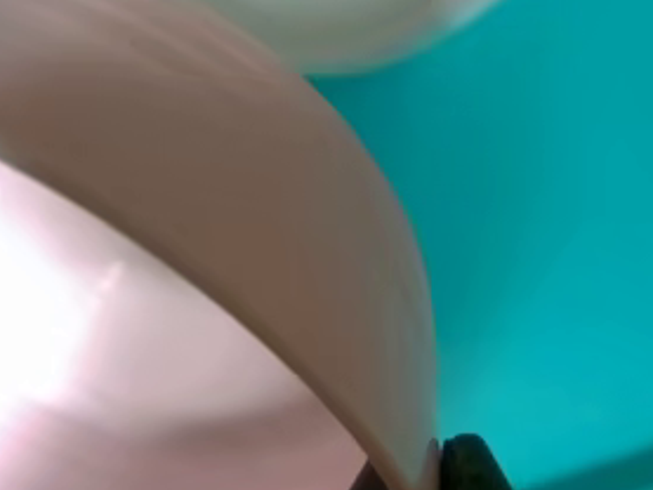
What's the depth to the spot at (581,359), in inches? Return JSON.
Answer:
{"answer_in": 11.6}
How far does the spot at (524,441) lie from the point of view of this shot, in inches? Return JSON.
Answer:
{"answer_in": 12.0}
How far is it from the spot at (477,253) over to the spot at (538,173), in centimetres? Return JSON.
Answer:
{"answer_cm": 3.8}
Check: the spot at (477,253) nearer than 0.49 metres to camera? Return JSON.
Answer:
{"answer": true}
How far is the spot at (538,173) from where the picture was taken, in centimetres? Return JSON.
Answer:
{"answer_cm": 27.4}
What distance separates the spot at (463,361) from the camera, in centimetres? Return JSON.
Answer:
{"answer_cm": 29.5}
